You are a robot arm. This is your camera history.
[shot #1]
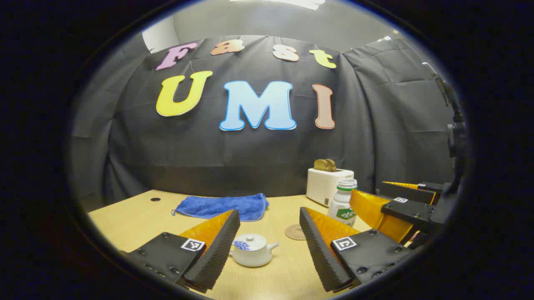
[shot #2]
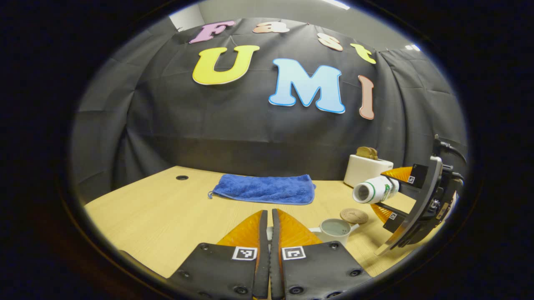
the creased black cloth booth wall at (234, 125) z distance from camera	24.8 inches
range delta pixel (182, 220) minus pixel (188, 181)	-10.2 inches
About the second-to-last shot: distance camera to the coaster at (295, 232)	13.5 inches
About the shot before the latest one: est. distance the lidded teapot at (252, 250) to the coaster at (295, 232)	8.5 inches
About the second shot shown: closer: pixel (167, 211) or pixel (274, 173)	Pixel (167, 211)
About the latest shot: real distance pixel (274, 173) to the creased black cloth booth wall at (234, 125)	13.3 inches
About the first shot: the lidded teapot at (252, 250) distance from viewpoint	7.0 inches
